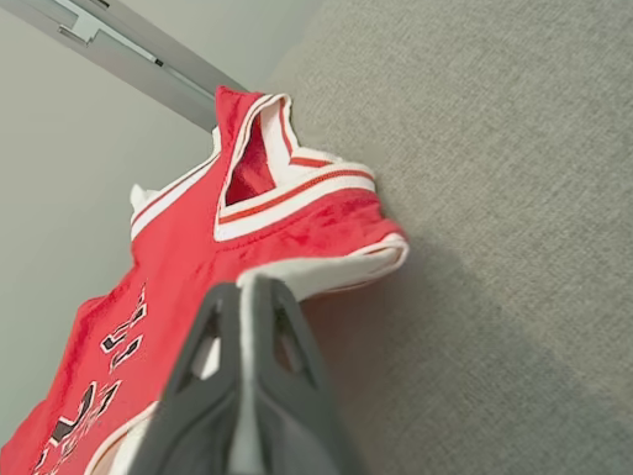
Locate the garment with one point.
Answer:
(128, 352)

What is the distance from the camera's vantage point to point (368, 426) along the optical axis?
20.3cm

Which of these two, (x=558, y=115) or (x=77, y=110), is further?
(x=77, y=110)

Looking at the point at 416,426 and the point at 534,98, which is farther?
the point at 534,98

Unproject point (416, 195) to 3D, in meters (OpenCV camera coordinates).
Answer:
(0.036, -0.015, 0.235)

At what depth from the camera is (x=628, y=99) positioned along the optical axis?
18.8cm

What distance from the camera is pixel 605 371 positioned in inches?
6.28

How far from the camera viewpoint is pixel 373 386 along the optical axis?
20.9 centimetres

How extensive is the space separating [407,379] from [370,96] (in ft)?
0.49

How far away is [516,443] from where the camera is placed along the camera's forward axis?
167mm

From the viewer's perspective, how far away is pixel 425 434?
0.613 ft

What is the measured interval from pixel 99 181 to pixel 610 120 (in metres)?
0.69

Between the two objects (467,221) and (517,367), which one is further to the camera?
(467,221)

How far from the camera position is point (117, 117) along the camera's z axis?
0.74 m

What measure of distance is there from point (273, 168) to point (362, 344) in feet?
0.35

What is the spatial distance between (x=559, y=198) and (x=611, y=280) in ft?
0.10

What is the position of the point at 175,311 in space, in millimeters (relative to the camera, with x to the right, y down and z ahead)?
(-69, 37, 291)

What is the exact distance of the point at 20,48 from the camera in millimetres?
671
